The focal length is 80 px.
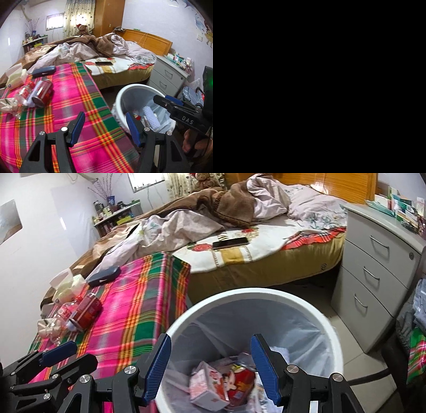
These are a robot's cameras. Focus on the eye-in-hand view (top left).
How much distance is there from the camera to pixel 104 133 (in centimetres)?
17.6

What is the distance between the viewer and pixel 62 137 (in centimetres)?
6.1

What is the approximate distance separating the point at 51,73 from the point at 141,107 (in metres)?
0.460

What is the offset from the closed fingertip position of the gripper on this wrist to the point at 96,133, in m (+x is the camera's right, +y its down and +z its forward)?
(-0.021, 0.061, 0.043)

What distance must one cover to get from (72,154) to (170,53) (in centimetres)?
133.9

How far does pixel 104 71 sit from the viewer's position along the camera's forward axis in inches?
24.75

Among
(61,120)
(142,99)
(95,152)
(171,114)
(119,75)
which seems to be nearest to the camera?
(171,114)

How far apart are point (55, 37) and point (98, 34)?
1.341m

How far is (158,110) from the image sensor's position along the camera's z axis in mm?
300

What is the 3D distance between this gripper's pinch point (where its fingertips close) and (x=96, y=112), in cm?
9.2

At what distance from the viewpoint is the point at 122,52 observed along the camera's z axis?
0.862 m

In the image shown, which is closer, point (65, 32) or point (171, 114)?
point (171, 114)

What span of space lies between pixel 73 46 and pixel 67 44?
0.064 metres

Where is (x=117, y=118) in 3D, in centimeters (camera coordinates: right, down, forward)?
(3.4, 7.3, 21.4)

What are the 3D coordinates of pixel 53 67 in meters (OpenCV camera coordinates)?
(-0.258, -0.120, 0.332)

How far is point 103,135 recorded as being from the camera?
0.172 m

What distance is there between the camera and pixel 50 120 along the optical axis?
174 mm

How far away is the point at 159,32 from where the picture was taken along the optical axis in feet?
2.706

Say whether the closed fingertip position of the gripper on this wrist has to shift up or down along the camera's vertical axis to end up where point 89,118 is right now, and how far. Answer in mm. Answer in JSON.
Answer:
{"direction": "down", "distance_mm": 33}

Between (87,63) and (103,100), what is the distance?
0.531 m

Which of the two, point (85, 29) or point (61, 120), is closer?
point (61, 120)

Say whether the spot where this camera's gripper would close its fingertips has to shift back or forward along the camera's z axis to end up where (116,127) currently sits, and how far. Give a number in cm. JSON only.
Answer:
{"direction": "forward", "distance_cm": 6.0}

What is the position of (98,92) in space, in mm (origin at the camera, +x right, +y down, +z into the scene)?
(-21, 3, 276)

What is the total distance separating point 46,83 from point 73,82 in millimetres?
108

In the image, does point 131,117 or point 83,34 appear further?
point 83,34

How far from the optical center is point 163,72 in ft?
2.181

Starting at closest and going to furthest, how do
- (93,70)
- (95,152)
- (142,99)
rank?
(95,152) < (142,99) < (93,70)
